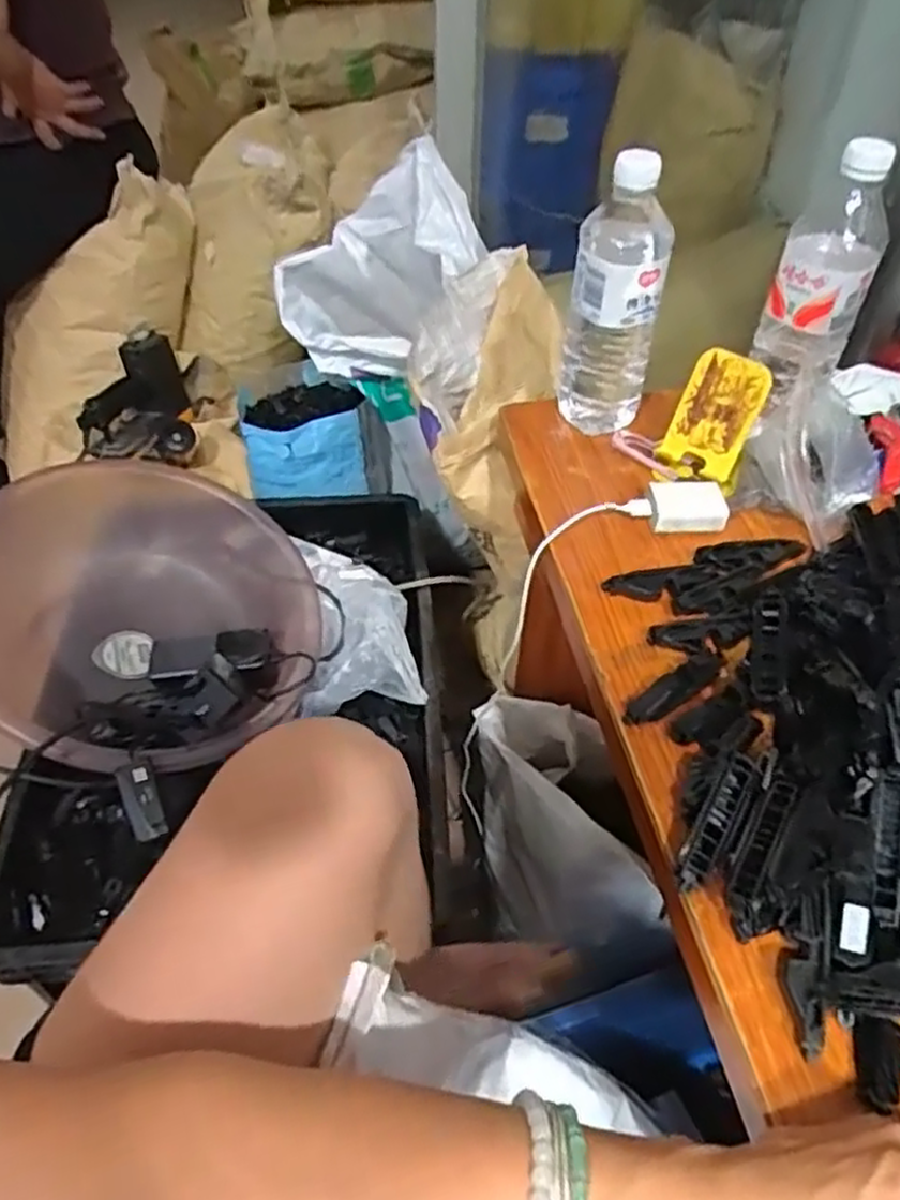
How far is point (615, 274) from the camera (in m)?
0.611
